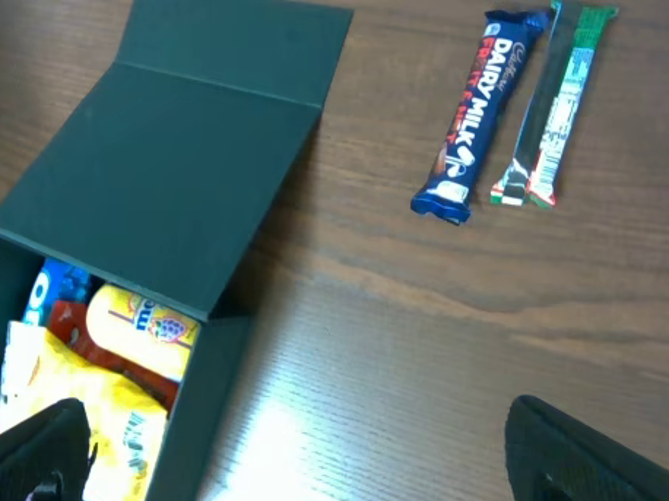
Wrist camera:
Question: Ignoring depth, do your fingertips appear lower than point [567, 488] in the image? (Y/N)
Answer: N

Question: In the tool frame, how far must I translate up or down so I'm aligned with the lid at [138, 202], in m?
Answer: Down: 0.032 m

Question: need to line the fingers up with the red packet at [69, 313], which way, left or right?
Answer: Left

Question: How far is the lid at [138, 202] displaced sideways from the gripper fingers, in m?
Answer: Left: 0.112 m

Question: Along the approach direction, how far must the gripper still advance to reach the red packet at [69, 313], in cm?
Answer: About 26.0 cm

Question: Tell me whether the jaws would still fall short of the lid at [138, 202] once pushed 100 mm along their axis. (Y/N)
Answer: Y

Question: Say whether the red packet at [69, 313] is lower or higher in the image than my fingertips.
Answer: Higher

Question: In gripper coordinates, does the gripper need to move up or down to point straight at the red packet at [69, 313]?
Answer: Down

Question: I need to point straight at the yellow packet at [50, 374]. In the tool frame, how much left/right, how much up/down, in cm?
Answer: Left: 17.9 cm, down: 15.1 cm

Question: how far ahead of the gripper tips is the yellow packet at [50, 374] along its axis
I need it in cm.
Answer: About 20.9 cm

